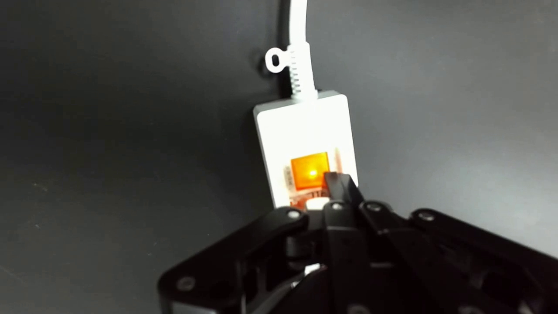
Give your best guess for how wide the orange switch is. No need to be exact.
2 cm
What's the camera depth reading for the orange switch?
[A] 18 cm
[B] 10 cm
A
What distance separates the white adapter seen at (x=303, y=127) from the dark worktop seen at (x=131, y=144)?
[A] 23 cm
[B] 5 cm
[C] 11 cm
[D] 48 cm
C
